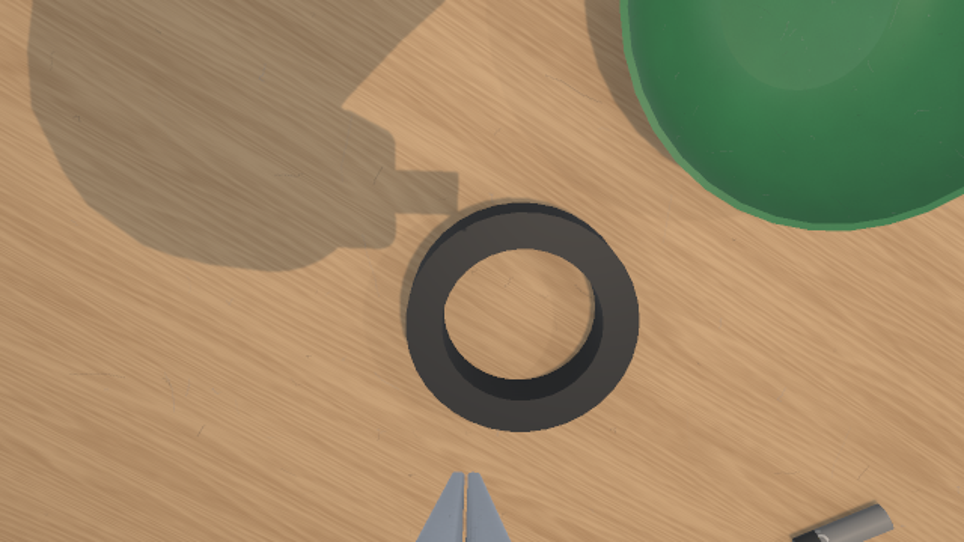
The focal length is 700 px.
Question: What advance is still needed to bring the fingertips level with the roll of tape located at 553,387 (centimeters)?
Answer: 18.9 centimeters

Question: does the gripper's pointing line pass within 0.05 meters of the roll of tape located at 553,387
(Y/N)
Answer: N

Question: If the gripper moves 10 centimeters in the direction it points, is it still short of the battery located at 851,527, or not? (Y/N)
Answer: Y

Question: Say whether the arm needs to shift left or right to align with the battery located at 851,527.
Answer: right

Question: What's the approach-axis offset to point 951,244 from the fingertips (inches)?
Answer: 8.2 inches

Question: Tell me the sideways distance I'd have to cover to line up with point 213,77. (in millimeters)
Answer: left by 118 millimeters

